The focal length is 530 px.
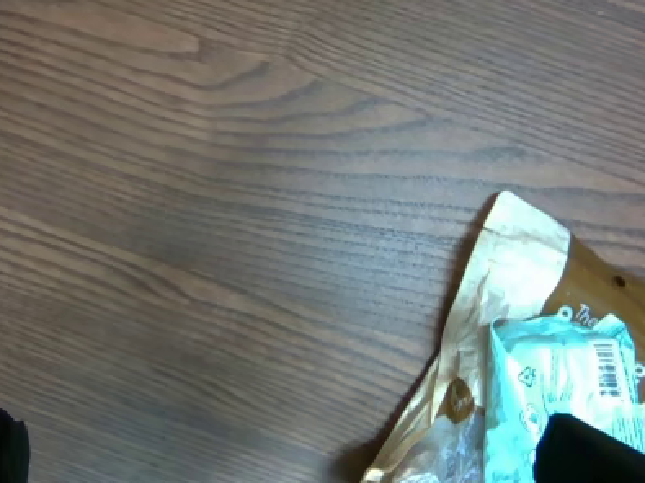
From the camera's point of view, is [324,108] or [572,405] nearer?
[572,405]

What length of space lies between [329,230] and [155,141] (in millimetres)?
107

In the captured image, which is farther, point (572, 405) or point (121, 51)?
point (121, 51)

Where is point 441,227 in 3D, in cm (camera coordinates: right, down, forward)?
(6.4, -0.7, 29.6)

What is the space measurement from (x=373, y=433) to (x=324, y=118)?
17.4cm

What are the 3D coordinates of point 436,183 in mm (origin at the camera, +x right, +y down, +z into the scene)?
(61, -31, 296)

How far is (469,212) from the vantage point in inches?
11.70

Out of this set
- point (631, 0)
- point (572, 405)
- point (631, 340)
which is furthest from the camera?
point (631, 0)

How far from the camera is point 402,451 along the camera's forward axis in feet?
0.854

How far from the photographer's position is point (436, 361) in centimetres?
29.0

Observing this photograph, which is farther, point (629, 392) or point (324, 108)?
point (324, 108)

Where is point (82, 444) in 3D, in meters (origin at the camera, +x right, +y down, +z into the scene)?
(-0.132, 0.112, 0.277)

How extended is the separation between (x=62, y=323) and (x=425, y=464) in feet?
0.663

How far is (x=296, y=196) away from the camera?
0.290 meters

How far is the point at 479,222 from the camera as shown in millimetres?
298

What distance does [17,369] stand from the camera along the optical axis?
0.275 meters

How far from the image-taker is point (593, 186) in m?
0.303

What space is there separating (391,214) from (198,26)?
148mm

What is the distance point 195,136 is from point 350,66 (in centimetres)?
9.3

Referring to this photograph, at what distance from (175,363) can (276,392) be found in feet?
0.189

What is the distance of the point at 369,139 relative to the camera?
0.965 ft

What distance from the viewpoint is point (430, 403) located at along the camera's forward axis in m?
0.278

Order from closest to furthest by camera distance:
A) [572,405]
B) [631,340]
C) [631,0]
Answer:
[572,405], [631,340], [631,0]
